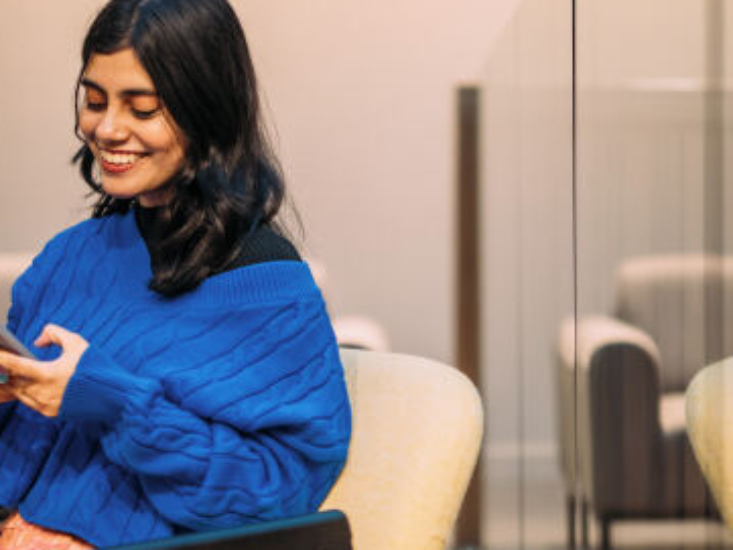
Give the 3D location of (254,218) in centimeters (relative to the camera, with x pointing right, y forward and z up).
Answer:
(-14, 172, 7)

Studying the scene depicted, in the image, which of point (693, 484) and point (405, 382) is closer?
point (693, 484)

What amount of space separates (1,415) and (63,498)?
170 millimetres

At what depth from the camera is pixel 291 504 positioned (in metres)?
1.56

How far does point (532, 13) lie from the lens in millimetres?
2446

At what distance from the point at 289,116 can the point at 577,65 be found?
3.43 metres

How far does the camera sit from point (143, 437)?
1.48 m

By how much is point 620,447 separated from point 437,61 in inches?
145

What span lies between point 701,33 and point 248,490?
735mm

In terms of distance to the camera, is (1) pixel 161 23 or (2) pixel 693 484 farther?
(1) pixel 161 23

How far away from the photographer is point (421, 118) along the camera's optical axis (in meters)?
5.20

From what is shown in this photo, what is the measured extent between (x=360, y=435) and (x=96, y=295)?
382 millimetres

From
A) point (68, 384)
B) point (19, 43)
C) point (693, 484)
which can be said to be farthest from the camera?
point (19, 43)

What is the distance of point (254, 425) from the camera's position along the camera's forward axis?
1540 mm

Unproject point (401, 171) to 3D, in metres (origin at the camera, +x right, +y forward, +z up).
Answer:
(0.13, 5.22, 0.40)

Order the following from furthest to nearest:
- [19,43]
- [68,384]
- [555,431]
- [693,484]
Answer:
[19,43], [555,431], [68,384], [693,484]

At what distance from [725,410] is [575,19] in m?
0.92

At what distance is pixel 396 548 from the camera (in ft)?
5.10

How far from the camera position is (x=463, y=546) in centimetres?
392

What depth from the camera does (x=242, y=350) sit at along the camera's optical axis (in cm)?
160

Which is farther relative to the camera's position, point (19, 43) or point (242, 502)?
point (19, 43)

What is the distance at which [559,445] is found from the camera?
7.61 feet

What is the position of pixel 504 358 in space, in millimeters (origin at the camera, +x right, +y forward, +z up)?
(312, 3040, -188)
